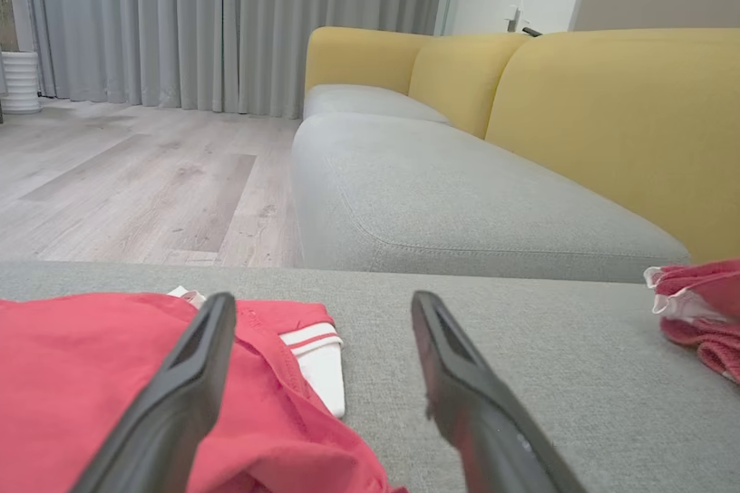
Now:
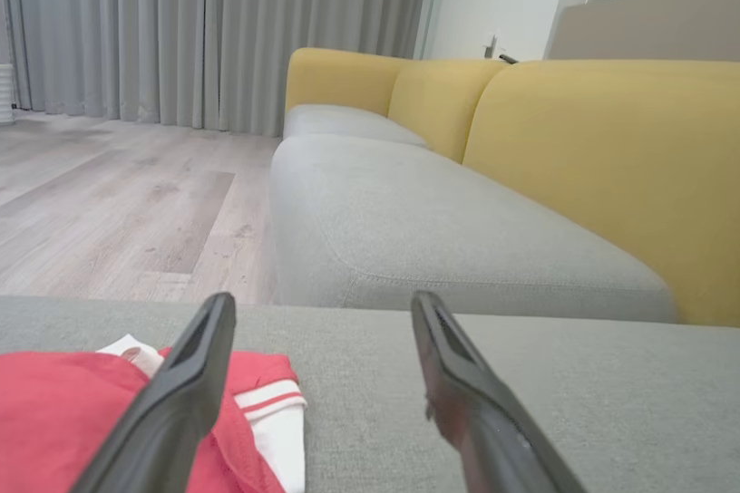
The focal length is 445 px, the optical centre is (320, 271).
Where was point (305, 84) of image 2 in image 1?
[324, 64]
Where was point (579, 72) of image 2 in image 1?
[603, 42]
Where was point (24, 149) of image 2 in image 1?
[52, 136]
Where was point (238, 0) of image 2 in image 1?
out of view
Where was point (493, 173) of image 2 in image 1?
[516, 148]
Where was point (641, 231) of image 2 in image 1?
[665, 201]
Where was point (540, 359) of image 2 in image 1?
[560, 312]
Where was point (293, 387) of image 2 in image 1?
[330, 329]
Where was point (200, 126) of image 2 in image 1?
[221, 109]
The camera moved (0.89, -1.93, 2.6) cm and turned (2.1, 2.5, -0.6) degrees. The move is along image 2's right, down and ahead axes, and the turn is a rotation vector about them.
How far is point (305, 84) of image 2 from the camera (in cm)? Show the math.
Same point in image 1: (324, 64)
Lens distortion: small
Without the rotation = (324, 64) rotated by (-2.1, -2.5, 0.6) degrees = (307, 83)
Parallax in x = 307 − 305 = 2 px, too small to triangulate
Depth by eye ≈ 265.3 cm
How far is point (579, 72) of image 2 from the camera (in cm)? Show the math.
Same point in image 1: (603, 42)
Lens distortion: too large to triangulate
Depth by eye ≈ 105.3 cm
